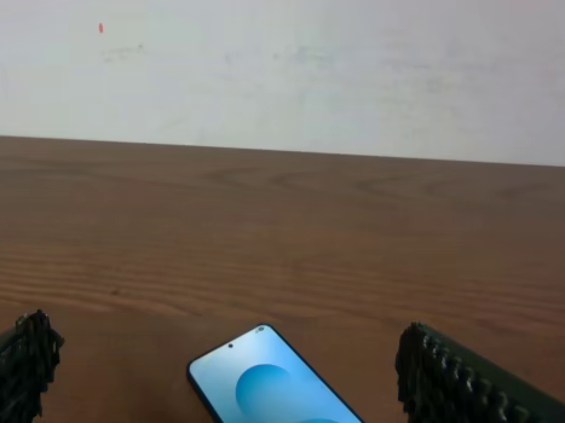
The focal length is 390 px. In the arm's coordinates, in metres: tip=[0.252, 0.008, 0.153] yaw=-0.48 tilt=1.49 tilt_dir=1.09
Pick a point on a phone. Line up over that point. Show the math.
Phone: at (257, 384)
Spot straight below the gripper: below the image
Error right in the image ≈ 0.027 m
Error up in the image ≈ 0.097 m
Image right, in the arm's axes = (cos(yaw), sin(yaw)) = (cos(-0.48), sin(-0.48)) = (0.887, -0.462)
Image up, in the arm's axes = (-sin(yaw), cos(yaw)) = (0.462, 0.887)
Move = error right × image right + error up × image up = 0.027 × (0.887, -0.462) + 0.097 × (0.462, 0.887) = (0.069, 0.074) m
New position = tip + move = (0.252, 0.008) + (0.069, 0.074) = (0.321, 0.082) m
Distance to move = √(0.069² + 0.074²) = 0.101 m
Lined up already (within 0.02 m)? 0.101 ≥ 0.02, so no
